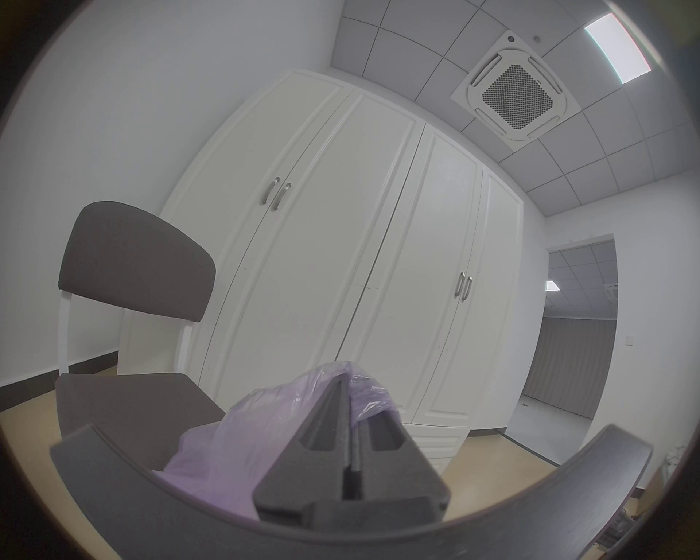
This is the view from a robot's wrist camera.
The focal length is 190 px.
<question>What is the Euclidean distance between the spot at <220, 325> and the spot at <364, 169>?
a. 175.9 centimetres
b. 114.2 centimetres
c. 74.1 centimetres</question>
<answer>c</answer>
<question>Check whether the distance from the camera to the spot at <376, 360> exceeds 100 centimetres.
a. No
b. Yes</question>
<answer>a</answer>
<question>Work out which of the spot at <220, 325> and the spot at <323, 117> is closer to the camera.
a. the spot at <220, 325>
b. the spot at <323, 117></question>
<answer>a</answer>
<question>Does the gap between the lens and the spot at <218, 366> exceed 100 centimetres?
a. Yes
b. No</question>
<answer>b</answer>
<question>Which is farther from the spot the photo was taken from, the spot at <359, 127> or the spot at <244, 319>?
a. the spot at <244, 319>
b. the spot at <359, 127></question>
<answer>b</answer>
